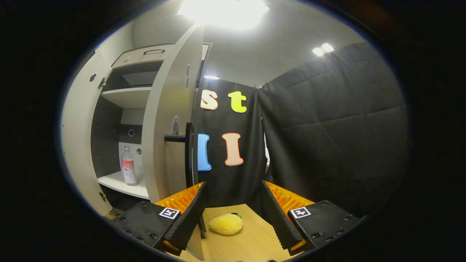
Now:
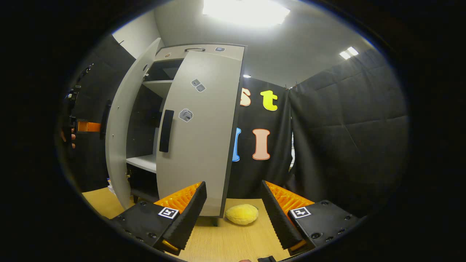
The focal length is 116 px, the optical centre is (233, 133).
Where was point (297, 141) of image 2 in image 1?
[270, 142]
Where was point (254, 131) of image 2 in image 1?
[223, 135]
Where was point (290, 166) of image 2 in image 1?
[266, 170]
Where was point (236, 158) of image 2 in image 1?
[208, 167]
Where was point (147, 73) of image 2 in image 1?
[103, 82]
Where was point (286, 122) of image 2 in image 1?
[257, 123]
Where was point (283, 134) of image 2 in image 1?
[255, 136]
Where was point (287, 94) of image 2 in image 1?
[256, 93]
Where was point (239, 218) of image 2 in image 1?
[224, 229]
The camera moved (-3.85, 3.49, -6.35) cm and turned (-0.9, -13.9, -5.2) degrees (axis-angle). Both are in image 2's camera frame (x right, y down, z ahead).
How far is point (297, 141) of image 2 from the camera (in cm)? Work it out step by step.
Match in image 1: (270, 142)
Lens distortion: too large to triangulate
Depth by eye ≈ 91.5 cm
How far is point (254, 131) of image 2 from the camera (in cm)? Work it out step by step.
Match in image 1: (223, 135)
Lens distortion: small
Without the rotation = (223, 135) rotated by (0.9, 13.9, 5.2) degrees = (251, 134)
Parallax in x = 251 − 254 = -3 px, too small to triangulate
Depth by eye ≈ 99.5 cm
